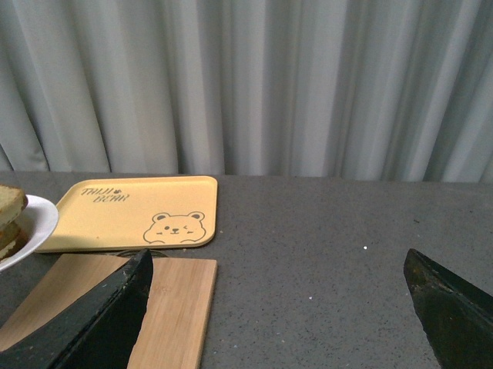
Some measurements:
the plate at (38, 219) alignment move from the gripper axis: 27.4 cm to the left / 15.9 cm down
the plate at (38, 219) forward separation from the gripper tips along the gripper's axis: 23.8 cm
